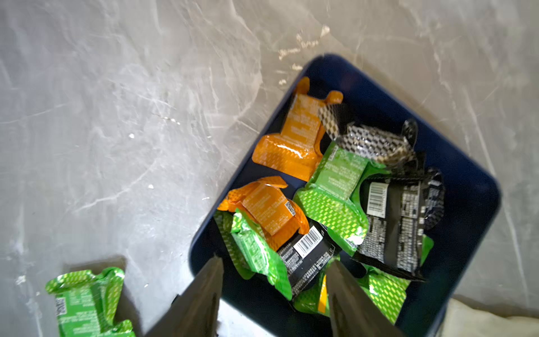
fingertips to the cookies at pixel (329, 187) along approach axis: 8.1 cm
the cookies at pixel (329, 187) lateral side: right
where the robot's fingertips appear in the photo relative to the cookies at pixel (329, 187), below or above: below
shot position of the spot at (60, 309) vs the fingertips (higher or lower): lower
